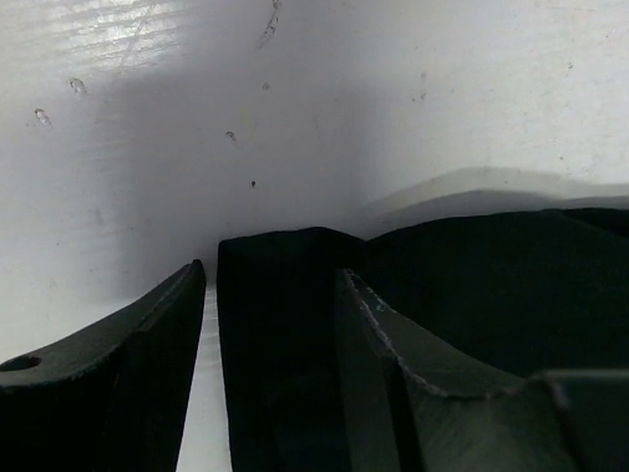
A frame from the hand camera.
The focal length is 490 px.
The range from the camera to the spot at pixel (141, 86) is twelve centimetres.
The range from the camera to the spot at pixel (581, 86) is fifteen centimetres.
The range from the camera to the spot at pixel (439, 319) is seventeen centimetres.
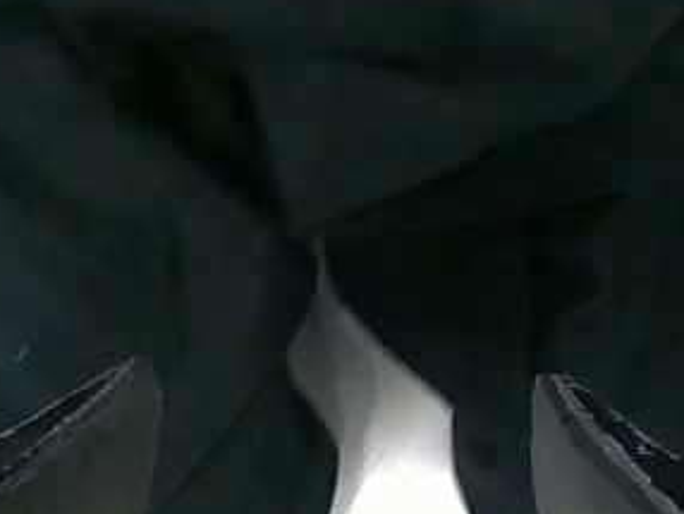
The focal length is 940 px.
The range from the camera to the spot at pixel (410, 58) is eighteen centimetres.
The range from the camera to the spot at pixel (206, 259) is twenty-one centimetres.
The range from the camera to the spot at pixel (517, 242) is twenty-two centimetres.
